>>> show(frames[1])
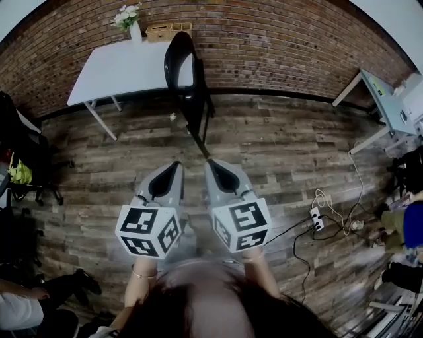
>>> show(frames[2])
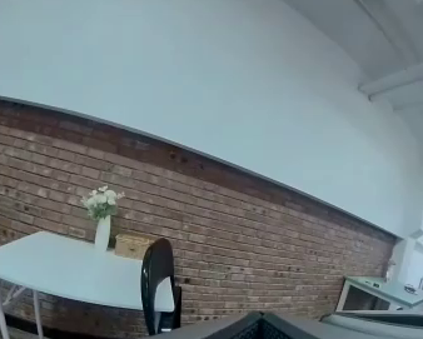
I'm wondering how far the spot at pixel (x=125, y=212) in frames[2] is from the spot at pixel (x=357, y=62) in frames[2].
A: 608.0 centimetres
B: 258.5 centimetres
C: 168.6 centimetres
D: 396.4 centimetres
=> B
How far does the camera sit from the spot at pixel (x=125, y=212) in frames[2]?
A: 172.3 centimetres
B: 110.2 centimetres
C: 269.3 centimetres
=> B
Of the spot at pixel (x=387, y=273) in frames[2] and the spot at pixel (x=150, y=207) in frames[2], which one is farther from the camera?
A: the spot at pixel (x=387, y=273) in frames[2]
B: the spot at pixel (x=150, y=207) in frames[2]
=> A
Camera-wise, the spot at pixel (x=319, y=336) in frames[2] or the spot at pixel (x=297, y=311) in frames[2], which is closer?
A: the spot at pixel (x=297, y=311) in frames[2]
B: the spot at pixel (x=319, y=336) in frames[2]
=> B
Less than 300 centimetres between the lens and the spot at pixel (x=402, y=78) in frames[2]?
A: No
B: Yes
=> B
